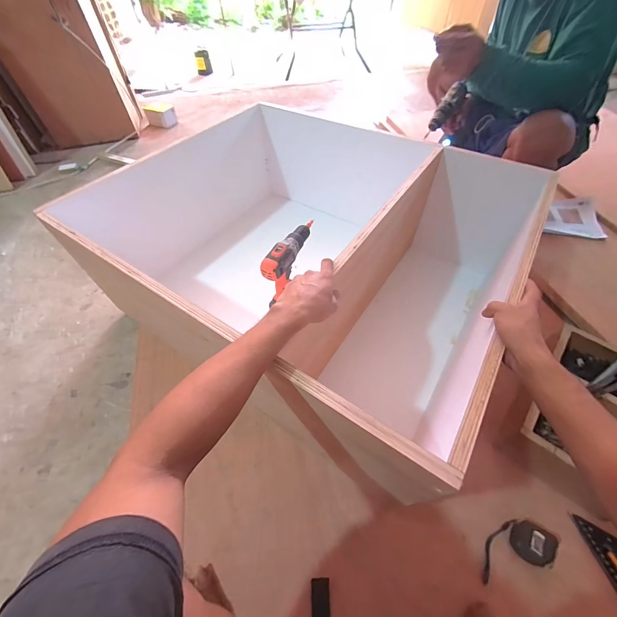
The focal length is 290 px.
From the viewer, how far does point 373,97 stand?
2016 mm

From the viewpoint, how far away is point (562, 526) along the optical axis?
569mm

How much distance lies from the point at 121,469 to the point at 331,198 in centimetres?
113.9

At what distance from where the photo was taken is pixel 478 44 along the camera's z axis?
0.656 meters

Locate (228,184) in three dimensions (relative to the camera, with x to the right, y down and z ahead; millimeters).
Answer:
(-305, -475, 1112)

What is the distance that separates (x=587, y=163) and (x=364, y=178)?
1.320 metres

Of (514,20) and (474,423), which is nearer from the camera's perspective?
(474,423)

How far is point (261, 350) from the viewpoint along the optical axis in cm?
35.7

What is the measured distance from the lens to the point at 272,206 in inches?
48.53

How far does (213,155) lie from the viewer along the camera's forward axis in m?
1.028

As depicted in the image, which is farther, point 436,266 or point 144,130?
point 144,130

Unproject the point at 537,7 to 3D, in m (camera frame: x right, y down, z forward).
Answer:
(0.602, -0.793, 0.764)

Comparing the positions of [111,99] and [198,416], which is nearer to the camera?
[198,416]

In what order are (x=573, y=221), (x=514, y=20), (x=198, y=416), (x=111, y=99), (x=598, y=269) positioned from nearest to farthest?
(x=198, y=416), (x=514, y=20), (x=598, y=269), (x=573, y=221), (x=111, y=99)

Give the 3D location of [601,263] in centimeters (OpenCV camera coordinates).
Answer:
(94.9, -14.4, 94.1)

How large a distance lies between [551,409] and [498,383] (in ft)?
1.312

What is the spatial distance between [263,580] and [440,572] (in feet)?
1.057

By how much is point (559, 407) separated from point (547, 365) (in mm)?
49

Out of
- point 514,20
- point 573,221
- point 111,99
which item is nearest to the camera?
point 514,20

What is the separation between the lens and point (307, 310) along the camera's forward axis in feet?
1.340

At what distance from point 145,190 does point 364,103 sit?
1.711 m

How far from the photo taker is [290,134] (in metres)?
1.086

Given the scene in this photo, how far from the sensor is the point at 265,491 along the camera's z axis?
614 mm
